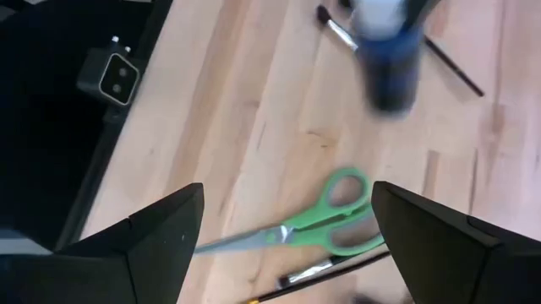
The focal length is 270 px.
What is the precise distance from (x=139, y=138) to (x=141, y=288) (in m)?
0.258

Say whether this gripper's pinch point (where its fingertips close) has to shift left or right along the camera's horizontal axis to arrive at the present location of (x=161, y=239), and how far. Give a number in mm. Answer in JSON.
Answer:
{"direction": "left", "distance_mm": 39}

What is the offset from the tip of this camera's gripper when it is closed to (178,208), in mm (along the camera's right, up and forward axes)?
(-38, 1, -26)

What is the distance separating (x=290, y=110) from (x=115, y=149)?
0.192 metres

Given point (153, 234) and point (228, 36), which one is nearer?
point (153, 234)

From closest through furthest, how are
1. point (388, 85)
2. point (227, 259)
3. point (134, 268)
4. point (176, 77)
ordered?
point (134, 268) → point (388, 85) → point (227, 259) → point (176, 77)

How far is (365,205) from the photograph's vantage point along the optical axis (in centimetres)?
25.6

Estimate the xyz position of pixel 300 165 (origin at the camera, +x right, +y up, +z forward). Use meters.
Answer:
(0.031, -0.015, 0.277)

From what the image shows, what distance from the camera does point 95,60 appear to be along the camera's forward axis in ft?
0.843

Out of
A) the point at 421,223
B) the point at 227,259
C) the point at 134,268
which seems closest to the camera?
the point at 134,268

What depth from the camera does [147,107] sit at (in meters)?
0.302

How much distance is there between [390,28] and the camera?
0.115 meters

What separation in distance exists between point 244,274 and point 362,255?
0.362 ft

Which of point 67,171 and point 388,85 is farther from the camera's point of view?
point 67,171

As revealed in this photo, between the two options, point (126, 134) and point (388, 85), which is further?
point (126, 134)

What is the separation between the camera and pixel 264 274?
25.7 centimetres

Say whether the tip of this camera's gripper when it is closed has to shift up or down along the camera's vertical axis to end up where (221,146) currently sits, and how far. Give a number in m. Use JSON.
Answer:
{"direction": "up", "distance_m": 0.022}

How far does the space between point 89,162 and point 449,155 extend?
1.295 ft

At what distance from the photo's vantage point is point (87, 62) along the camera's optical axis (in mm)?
257

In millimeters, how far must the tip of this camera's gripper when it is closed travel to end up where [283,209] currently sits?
164

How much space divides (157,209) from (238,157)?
7.97 inches

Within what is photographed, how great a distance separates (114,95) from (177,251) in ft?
0.794

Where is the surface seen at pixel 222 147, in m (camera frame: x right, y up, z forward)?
(-0.049, 0.003, 0.286)

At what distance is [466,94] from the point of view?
28.0cm

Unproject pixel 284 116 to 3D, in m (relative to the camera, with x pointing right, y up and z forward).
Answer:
(0.015, 0.035, 0.289)

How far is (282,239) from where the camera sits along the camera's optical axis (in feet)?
0.839

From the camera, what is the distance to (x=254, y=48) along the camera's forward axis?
0.309 m
